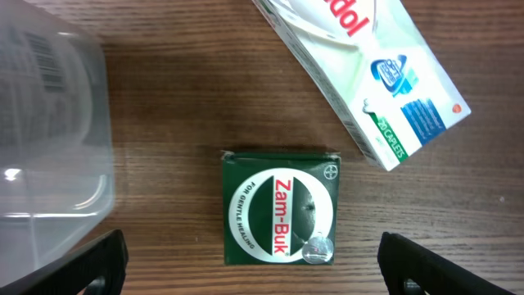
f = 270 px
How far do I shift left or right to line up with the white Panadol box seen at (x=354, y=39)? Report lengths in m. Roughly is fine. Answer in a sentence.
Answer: To be in line with the white Panadol box seen at (x=354, y=39), the fingertips should slide 0.04 m to the right.
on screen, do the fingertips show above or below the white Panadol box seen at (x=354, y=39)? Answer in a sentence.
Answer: The fingertips appear below the white Panadol box seen at (x=354, y=39) in the picture.
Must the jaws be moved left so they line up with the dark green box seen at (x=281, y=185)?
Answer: no
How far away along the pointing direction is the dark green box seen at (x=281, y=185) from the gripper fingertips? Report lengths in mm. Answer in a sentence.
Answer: The along-axis distance from the fingertips to the dark green box seen at (x=281, y=185) works out to 42 mm.
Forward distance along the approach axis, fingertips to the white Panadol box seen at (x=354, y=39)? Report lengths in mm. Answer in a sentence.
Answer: To be level with the white Panadol box seen at (x=354, y=39), the gripper must still advance 59 mm.
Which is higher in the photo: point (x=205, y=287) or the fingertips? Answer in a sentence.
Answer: In the photo, the fingertips appear higher than point (x=205, y=287).
